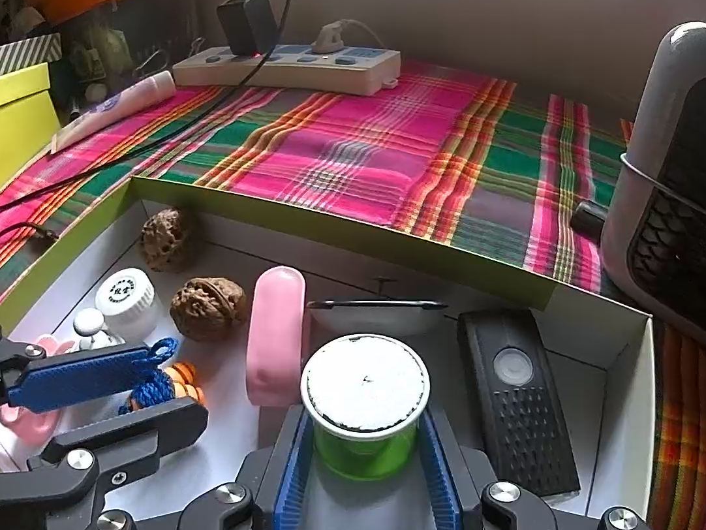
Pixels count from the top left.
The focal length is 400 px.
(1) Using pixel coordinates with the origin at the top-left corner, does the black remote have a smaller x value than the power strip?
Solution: No
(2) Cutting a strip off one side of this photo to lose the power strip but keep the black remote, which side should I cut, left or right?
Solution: Left
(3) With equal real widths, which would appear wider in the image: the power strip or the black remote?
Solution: The black remote
